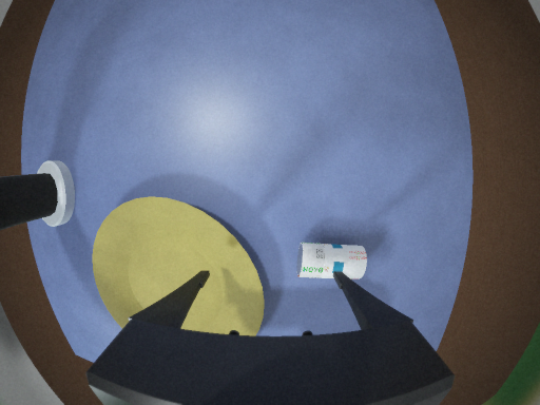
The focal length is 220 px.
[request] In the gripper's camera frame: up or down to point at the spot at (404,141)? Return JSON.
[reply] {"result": "up"}
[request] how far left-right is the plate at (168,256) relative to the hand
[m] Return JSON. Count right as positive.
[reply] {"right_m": -0.110}
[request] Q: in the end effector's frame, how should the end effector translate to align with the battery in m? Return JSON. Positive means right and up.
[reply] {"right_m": 0.052, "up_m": 0.008}
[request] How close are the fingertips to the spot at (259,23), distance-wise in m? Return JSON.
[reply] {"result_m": 0.252}
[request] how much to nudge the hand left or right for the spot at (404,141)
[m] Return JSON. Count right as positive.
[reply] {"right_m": 0.141}
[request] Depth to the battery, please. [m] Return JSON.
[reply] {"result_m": 0.186}
